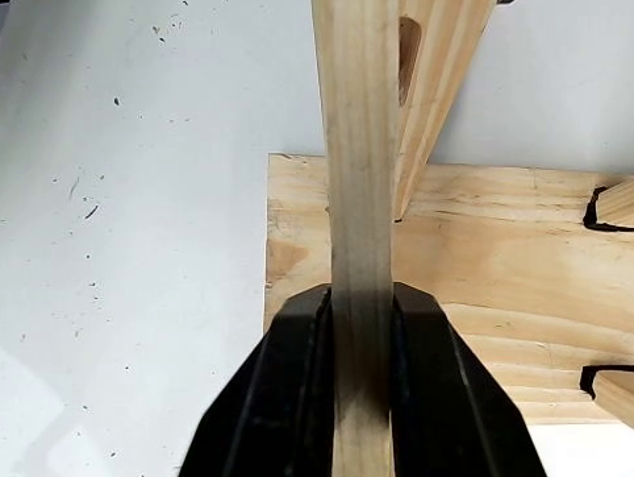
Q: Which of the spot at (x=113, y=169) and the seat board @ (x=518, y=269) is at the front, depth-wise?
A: The seat board @ (x=518, y=269)
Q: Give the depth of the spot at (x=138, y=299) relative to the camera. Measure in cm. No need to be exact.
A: 22 cm
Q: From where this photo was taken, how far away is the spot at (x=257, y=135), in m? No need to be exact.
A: 0.23 m
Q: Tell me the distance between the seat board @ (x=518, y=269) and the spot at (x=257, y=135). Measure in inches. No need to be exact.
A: 6 in
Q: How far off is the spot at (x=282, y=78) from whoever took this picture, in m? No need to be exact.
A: 0.23 m
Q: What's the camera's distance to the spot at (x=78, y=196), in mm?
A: 227 mm
